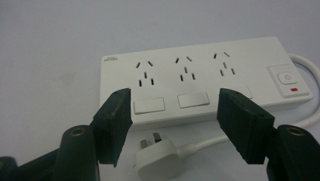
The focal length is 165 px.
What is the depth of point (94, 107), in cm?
18.6
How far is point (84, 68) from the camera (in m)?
0.21
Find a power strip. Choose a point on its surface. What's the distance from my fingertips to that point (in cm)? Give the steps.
Where the fingertips would meet: pixel (172, 99), depth ≈ 11.2 cm
Power strip: pixel (211, 71), depth ≈ 17.7 cm
Ahead = object depth − fingertip depth = 17.7 − 11.2 = 6.5 cm
Right of the fingertips ≈ 4.6 cm
Down from the fingertips ≈ -2.7 cm
Distance = √(ahead² + right² + down²) = √(6.5² + 4.6² + (-2.7)²) = 8.4 cm
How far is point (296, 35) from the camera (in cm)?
23.1
